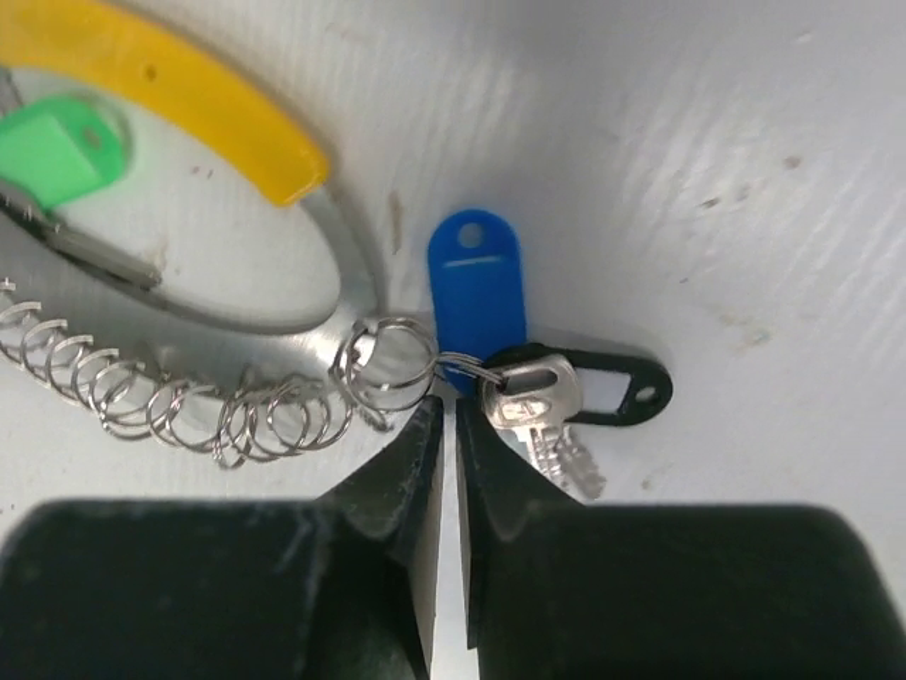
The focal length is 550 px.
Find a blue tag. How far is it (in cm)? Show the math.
Pixel: (473, 251)
Edges: (471, 210), (482, 359)
Size in the image = √((482 - 471)² + (359 - 210)²) = 149 px
Physical size ≈ 3.7 cm
Distance from the camera = focal length × physical size / size in the image = 550 × 3.7 / 149 = 13.7 cm
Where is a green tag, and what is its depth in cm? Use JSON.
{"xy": [61, 152], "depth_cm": 13.3}
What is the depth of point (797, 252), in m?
0.121
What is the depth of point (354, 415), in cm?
15.9
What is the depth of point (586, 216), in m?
0.125
